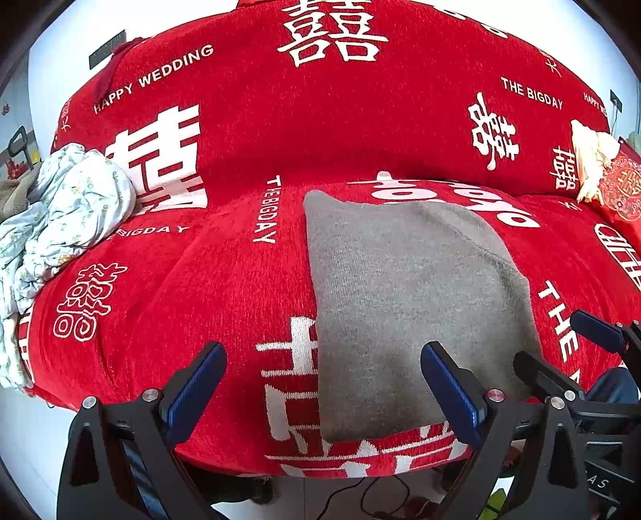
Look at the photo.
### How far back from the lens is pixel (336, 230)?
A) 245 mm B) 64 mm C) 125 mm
A) 245 mm

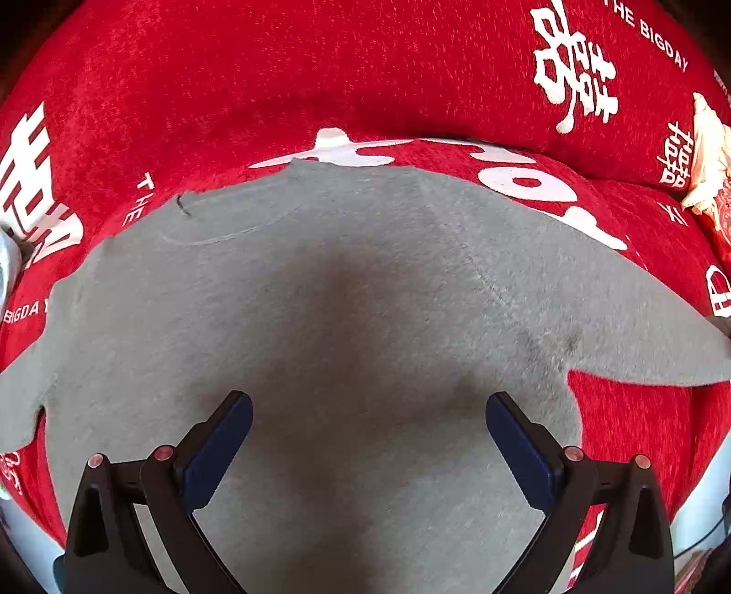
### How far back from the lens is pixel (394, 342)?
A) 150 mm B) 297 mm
A) 150 mm

